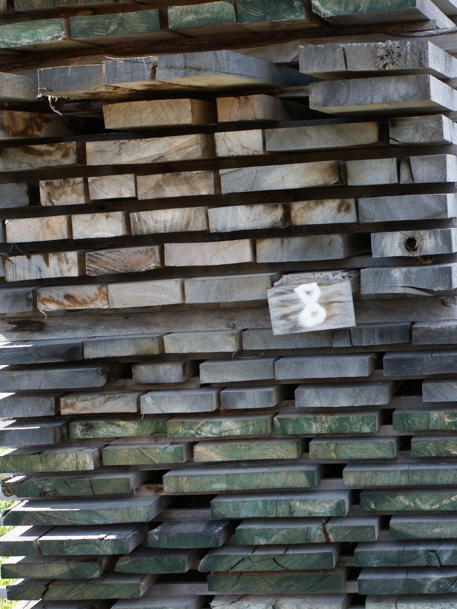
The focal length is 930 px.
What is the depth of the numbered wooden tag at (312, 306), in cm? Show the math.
Edge pixels: (267, 295), (359, 287)
Actual size ≈ 30.6 cm
Size in pixels = sqrt((359 - 267)^2 + (295 - 287)^2) = 92 px
Distance = focal length * actual size / size in pixels = 930 * 30.6 / 92 = 309.3 cm
